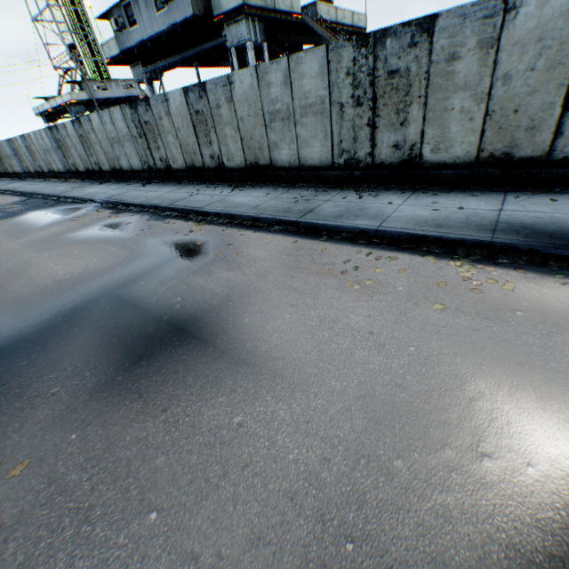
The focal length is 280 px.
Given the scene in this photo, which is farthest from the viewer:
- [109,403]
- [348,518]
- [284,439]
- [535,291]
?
[535,291]

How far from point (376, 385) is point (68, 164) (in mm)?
25477

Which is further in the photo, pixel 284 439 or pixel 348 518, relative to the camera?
pixel 284 439

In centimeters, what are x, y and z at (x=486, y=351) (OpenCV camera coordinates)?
(212, 70, 299)

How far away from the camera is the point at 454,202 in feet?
20.3

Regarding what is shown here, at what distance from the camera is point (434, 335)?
3.28 meters

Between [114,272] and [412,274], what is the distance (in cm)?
590

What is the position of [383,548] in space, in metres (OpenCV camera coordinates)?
(0.63, 1.68, 1.81)

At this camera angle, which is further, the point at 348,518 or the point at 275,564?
the point at 348,518

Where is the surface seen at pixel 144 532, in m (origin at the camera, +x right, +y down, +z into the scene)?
(-1.02, 1.80, 2.06)

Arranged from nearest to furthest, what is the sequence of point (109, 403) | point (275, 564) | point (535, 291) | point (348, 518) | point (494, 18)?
point (275, 564) < point (348, 518) < point (109, 403) < point (535, 291) < point (494, 18)

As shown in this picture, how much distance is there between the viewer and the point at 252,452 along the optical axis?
2441mm

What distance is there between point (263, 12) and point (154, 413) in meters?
17.6

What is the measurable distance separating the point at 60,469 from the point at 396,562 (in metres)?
2.82

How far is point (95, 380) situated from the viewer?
3449mm

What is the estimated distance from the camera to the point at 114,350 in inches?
152

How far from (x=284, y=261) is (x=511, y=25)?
19.9 feet

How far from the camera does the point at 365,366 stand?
3043 millimetres

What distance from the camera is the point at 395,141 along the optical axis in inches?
289

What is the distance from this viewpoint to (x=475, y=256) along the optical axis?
4590 millimetres

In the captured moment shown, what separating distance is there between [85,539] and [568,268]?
6133mm

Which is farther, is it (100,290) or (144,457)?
(100,290)

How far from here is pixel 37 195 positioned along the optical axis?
58.6 ft
